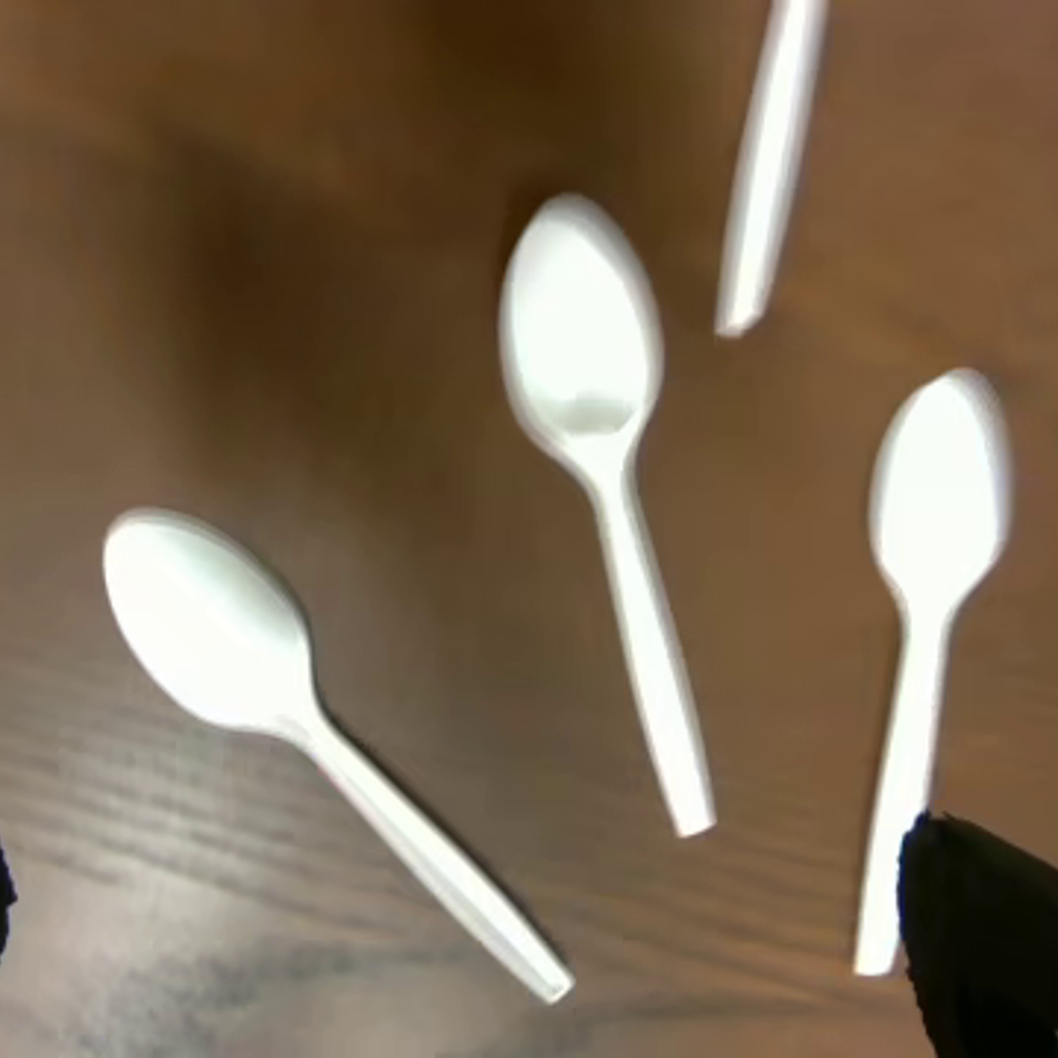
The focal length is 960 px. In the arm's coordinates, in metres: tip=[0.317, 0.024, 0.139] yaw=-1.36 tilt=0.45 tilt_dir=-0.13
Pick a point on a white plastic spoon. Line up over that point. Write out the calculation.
White plastic spoon: at (941, 480)
Going straight down, the gripper lands at: (342, 641)
Error right in the picture ≈ 0.166 m
Error up in the picture ≈ 0.043 m
Picture right, in the arm's axes = (cos(yaw), sin(yaw)) = (cos(-1.36), sin(-1.36)) = (0.209, -0.978)
Picture up, in the arm's axes = (-sin(yaw), cos(yaw)) = (0.978, 0.209)
Move = error right · picture right + error up · picture up = 0.166 · (0.209, -0.978) + 0.043 · (0.978, 0.209) = (0.077, -0.153) m
New position = tip + move = (0.317, 0.024) + (0.077, -0.153) = (0.394, -0.129) m
Length of the move = √(0.077² + (-0.153)²) = 0.171 m
Lined up before moving (within 0.02 m)? 0.171 ≥ 0.02, so no
